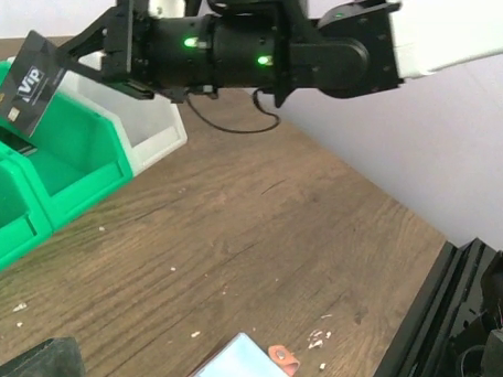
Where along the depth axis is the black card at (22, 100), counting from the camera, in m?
0.393 meters.
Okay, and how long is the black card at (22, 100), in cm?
8.3 centimeters.
